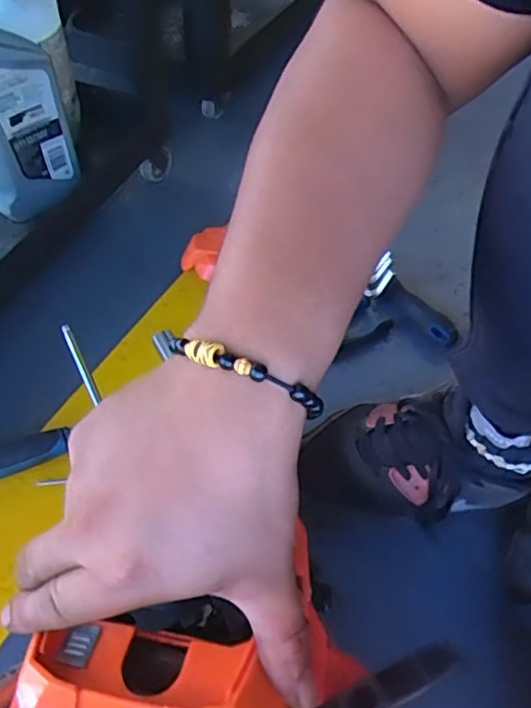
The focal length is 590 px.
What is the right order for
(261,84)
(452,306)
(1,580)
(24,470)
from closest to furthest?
(1,580) < (24,470) < (452,306) < (261,84)

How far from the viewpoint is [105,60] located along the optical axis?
3.211 ft

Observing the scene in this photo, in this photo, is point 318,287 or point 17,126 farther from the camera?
point 17,126

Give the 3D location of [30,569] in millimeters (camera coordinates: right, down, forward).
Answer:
(-100, 92, 248)

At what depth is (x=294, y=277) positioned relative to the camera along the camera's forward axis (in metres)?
0.250

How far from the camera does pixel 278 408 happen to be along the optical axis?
234 millimetres

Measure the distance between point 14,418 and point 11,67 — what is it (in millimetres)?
342

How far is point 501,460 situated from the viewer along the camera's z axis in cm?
46.1

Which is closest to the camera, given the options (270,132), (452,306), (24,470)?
(270,132)

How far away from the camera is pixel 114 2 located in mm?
960

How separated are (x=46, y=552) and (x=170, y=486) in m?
0.066

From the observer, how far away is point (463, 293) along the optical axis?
71.9 cm

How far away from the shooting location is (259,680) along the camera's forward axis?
246 millimetres

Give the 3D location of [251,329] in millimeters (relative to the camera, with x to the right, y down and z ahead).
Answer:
(-6, -10, 242)

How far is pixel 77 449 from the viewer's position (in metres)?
0.245

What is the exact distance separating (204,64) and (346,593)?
76.8 centimetres

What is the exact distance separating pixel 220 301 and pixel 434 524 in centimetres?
35.1

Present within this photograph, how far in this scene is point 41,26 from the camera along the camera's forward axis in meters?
0.632

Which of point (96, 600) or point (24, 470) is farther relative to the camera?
point (24, 470)

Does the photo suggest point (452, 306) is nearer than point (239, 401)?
No

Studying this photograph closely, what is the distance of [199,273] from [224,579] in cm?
52.0

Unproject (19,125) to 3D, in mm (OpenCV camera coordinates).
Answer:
(-256, -238, 614)

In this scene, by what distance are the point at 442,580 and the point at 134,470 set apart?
36.0 cm
